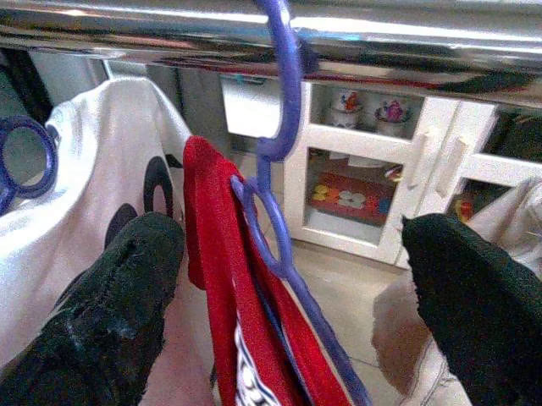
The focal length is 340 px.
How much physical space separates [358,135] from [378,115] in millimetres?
72

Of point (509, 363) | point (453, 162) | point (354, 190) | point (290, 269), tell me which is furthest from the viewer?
point (354, 190)

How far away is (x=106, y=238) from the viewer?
184mm

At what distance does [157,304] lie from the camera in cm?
7.5

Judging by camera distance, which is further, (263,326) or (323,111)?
(323,111)

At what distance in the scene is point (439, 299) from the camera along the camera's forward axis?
8.5 cm

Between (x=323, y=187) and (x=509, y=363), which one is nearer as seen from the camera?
(x=509, y=363)

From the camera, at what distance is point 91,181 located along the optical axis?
0.18 metres

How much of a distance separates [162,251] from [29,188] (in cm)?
11.6

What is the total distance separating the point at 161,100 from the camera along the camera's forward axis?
26.7 cm

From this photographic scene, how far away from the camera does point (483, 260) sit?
0.07 meters

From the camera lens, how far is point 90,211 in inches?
7.12

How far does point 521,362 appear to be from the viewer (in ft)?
0.20

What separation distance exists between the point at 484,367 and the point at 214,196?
13.9cm

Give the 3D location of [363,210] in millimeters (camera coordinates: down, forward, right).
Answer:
(35, 1070, 287)

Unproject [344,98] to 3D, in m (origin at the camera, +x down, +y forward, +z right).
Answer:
(-0.242, 0.825, 0.174)

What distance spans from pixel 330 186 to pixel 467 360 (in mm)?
1046

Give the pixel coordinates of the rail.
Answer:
[381,33]
